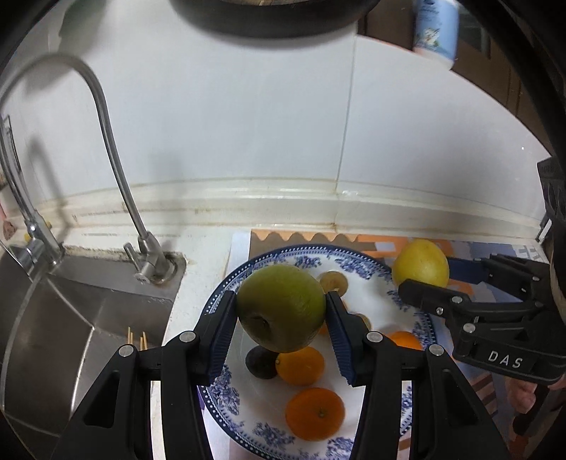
If this photo were flipped upside down, would the small brownish fruit at (333, 282) appear below the dark round fruit at (260, 362)?
Yes
If the image is given a quarter turn clockwise, would the dark round fruit at (260, 362) end up above or below the yellow fruit at (420, 262)?
Above
A rope from the camera is just long enough to reach the green apple. Would it reach the dark round fruit at (260, 362) too?
No
Suppose a light puff of air blows the small brownish fruit at (333, 282) slightly toward the camera's left. Do the small brownish fruit at (333, 282) and the yellow fruit at (420, 262) end up further apart or closer together?
Further apart
